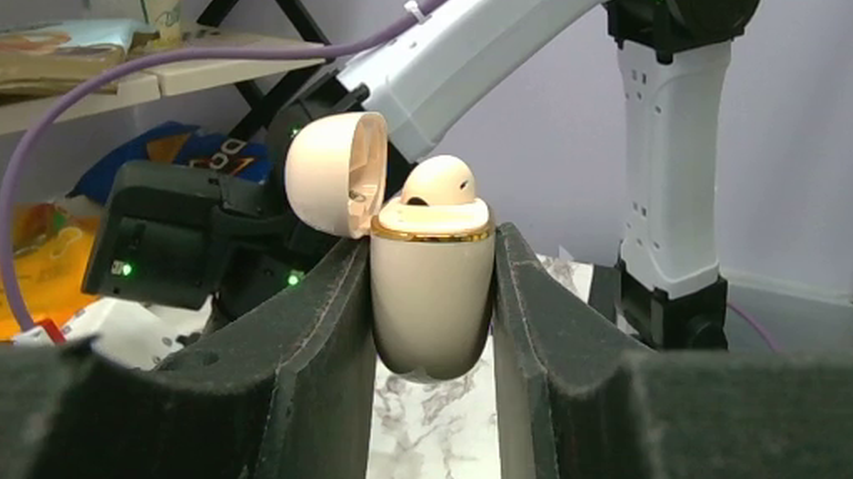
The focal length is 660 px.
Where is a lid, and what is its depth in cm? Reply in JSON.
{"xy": [336, 157], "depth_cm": 12.1}
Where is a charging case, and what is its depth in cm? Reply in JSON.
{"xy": [433, 249], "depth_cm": 11.1}
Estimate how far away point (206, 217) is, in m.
0.337
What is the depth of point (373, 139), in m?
0.138
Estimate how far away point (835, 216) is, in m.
0.777
